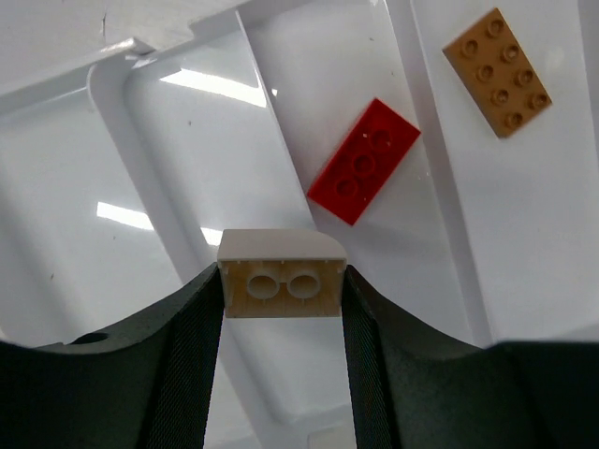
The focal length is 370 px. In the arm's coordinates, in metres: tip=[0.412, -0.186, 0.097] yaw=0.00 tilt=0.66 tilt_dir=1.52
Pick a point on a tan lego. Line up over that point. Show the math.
Tan lego: at (282, 273)
Where the gripper would land: (283, 270)
Offset right in the image ~ -0.001 m
Offset up in the image ~ 0.003 m
Image right, in the arm's axes = (cos(yaw), sin(yaw)) = (cos(0.00), sin(0.00)) = (1.000, 0.000)
Image up, in the arm's axes = (-sin(yaw), cos(yaw)) = (0.000, 1.000)
Move = offset right * image right + offset up * image up = -0.001 * (1.000, 0.000) + 0.003 * (0.000, 1.000) = (-0.001, 0.003) m
New position = tip + move = (0.412, -0.186) + (-0.001, 0.003) = (0.411, -0.183) m
Length of the move = sqrt((-0.001)**2 + 0.003**2) = 0.003 m
Lined up already (within 0.02 m)? 0.003 < 0.02, so yes
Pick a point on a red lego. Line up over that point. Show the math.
Red lego: at (364, 162)
Where the gripper would land: (283, 270)
Offset right in the image ~ 0.044 m
Offset up in the image ~ 0.041 m
Image right, in the arm's axes = (cos(yaw), sin(yaw)) = (cos(0.00), sin(0.00)) = (1.000, 0.000)
Image up, in the arm's axes = (-sin(yaw), cos(yaw)) = (0.000, 1.000)
Move = offset right * image right + offset up * image up = 0.044 * (1.000, 0.000) + 0.041 * (0.000, 1.000) = (0.044, 0.041) m
New position = tip + move = (0.412, -0.186) + (0.044, 0.041) = (0.456, -0.145) m
Length of the move = sqrt(0.044**2 + 0.041**2) = 0.060 m
Lined up already (within 0.02 m)? 0.060 >= 0.02, so no
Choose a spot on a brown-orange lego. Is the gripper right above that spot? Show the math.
Brown-orange lego: at (496, 61)
Where the gripper would land: (283, 270)
Offset right in the image ~ 0.115 m
Offset up in the image ~ 0.097 m
Image right, in the arm's axes = (cos(yaw), sin(yaw)) = (cos(0.00), sin(0.00)) = (1.000, 0.000)
Image up, in the arm's axes = (-sin(yaw), cos(yaw)) = (0.000, 1.000)
Move = offset right * image right + offset up * image up = 0.115 * (1.000, 0.000) + 0.097 * (0.000, 1.000) = (0.115, 0.097) m
New position = tip + move = (0.412, -0.186) + (0.115, 0.097) = (0.527, -0.089) m
Length of the move = sqrt(0.115**2 + 0.097**2) = 0.150 m
Lined up (within 0.02 m)? 0.150 >= 0.02, so no
